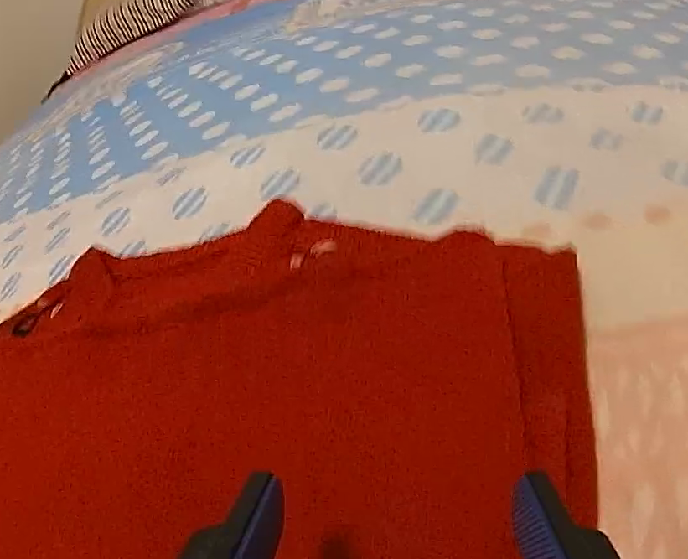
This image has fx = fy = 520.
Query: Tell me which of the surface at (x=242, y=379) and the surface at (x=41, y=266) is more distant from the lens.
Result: the surface at (x=41, y=266)
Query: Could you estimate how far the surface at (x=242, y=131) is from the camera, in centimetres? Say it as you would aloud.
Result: forty-four centimetres
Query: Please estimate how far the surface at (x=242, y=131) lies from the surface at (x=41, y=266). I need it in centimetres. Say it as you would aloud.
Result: twenty-one centimetres
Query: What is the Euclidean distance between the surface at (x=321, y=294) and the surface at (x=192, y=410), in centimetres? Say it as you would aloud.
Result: eight centimetres
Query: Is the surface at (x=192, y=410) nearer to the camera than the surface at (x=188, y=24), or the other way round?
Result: the surface at (x=192, y=410)
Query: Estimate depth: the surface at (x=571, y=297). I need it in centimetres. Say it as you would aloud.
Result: twenty centimetres
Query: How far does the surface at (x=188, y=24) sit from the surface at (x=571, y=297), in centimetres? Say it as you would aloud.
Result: one hundred twenty-three centimetres
